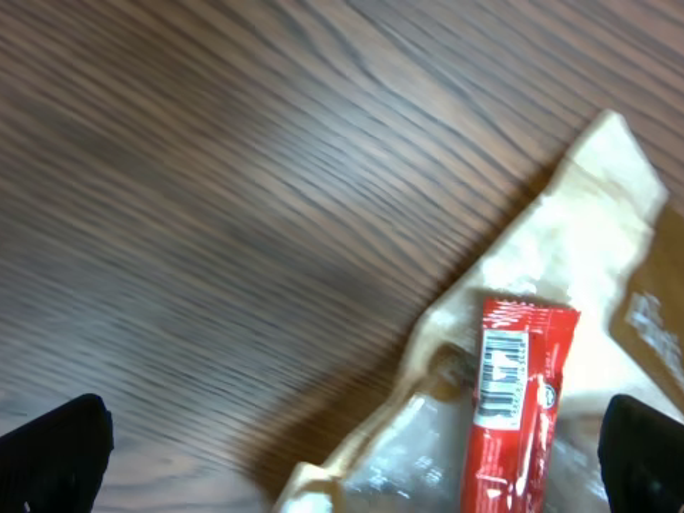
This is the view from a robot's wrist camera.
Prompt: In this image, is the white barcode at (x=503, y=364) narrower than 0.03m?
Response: Yes.

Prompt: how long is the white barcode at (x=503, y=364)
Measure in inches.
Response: Approximately 1.3in.

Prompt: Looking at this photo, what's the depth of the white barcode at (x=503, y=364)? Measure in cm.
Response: Approximately 15.0cm.

